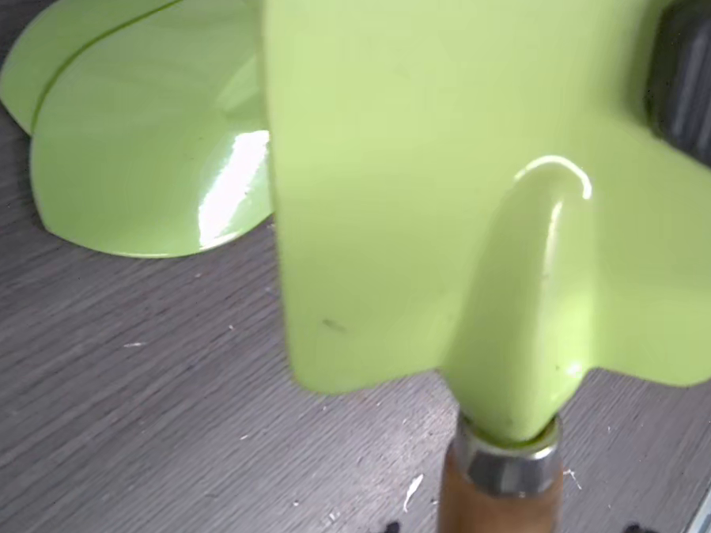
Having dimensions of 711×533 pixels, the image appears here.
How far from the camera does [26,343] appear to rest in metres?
0.197

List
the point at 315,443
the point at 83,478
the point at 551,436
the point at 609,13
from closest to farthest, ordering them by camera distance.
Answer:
the point at 609,13 → the point at 551,436 → the point at 83,478 → the point at 315,443

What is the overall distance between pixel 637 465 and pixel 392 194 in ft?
1.076

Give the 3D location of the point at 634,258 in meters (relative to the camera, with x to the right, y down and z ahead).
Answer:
(0.038, -0.001, 0.066)

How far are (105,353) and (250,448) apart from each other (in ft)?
0.191

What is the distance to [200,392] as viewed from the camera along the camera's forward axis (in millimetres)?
214

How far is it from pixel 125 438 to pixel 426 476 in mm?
120

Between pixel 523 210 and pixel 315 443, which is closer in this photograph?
pixel 523 210

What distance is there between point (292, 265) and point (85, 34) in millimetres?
166

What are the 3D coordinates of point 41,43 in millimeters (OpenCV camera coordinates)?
(-92, -64, 196)

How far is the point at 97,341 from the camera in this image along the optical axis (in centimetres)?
20.4

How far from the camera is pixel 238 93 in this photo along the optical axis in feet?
0.690

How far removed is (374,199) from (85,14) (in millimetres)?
176

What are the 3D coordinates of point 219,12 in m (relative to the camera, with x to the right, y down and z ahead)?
(-0.045, -0.086, 0.211)

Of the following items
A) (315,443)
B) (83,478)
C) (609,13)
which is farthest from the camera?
(315,443)

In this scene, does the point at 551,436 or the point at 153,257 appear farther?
the point at 153,257

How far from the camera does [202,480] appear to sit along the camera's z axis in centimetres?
21.2

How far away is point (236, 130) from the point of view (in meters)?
0.210

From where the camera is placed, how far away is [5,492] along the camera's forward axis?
192mm

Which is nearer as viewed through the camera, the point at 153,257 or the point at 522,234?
the point at 522,234

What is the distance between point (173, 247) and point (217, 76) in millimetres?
59

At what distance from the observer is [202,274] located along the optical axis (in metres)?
0.218

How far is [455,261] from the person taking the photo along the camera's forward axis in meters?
0.067
